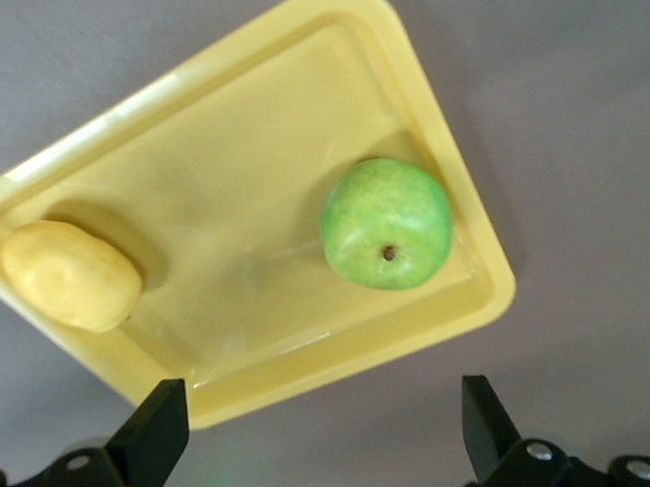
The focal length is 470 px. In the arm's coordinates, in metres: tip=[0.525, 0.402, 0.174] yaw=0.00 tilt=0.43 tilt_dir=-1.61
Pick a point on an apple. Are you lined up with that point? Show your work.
Apple: at (386, 219)
Where the gripper would land: (338, 209)
Offset right in the image ≈ 0.027 m
Offset up in the image ≈ 0.000 m
Image right, in the arm's axes = (cos(yaw), sin(yaw)) = (cos(0.00), sin(0.00)) = (1.000, 0.000)
Image up, in the arm's axes = (-sin(yaw), cos(yaw)) = (0.000, 1.000)
Move = offset right * image right + offset up * image up = 0.027 * (1.000, 0.000) + 0.000 * (0.000, 1.000) = (0.027, 0.000) m
Target = tip + move = (0.525, 0.402) + (0.027, 0.000) = (0.552, 0.402) m
Length of the move = sqrt(0.027^2 + 0.000^2) = 0.027 m
Lined up (within 0.02 m)? 0.027 >= 0.02, so no
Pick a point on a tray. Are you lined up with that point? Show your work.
Tray: at (206, 175)
Where the gripper would land: (338, 209)
Offset right in the image ≈ -0.091 m
Offset up in the image ≈ -0.005 m (measured parallel to the ground, though from here the point appears above the landing spot)
Image right, in the arm's axes = (cos(yaw), sin(yaw)) = (cos(0.00), sin(0.00)) = (1.000, 0.000)
Image up, in the arm's axes = (-sin(yaw), cos(yaw)) = (0.000, 1.000)
Move = offset right * image right + offset up * image up = -0.091 * (1.000, 0.000) + (-0.005) * (0.000, 1.000) = (-0.091, -0.005) m
Target = tip + move = (0.525, 0.402) + (-0.091, -0.005) = (0.434, 0.397) m
Length of the move = sqrt((-0.091)^2 + (-0.005)^2) = 0.091 m
Lined up (within 0.02 m)? 0.091 >= 0.02, so no
